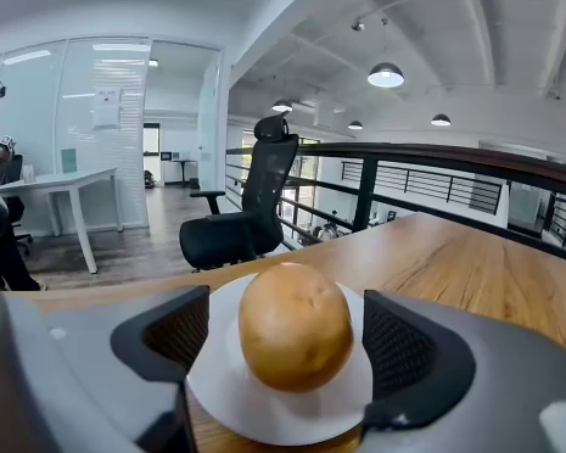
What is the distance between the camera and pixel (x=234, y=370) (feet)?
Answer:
0.3
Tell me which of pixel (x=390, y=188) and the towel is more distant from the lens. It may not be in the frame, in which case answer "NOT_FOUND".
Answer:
NOT_FOUND
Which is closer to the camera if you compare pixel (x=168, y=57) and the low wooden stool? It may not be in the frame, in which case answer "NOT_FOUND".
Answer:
NOT_FOUND
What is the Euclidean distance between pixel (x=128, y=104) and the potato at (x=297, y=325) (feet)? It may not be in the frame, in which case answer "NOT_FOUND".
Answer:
8.6
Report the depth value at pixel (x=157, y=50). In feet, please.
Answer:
4.9
